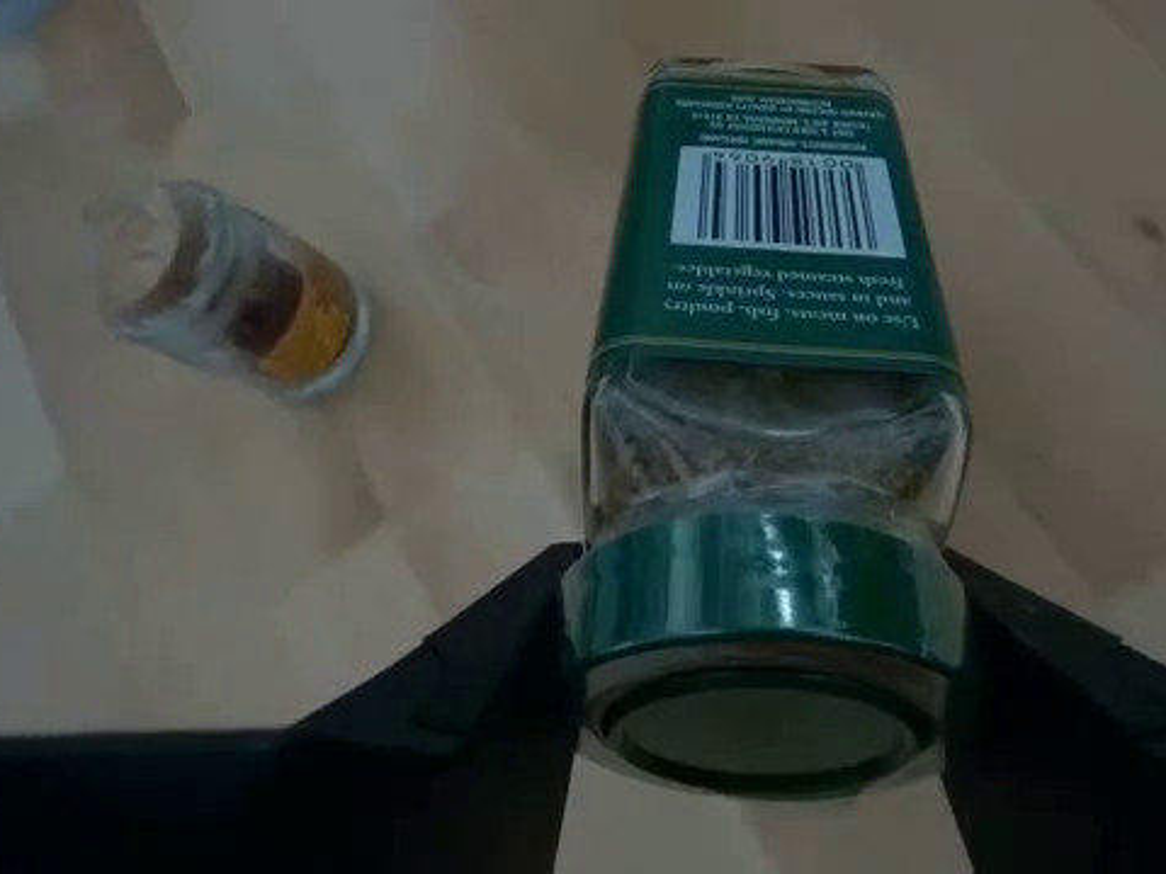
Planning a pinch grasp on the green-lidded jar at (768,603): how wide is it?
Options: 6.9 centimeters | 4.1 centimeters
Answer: 4.1 centimeters
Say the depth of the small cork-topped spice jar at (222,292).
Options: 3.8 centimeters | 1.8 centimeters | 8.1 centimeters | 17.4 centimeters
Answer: 17.4 centimeters
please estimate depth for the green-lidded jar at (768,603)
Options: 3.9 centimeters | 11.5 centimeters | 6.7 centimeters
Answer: 6.7 centimeters
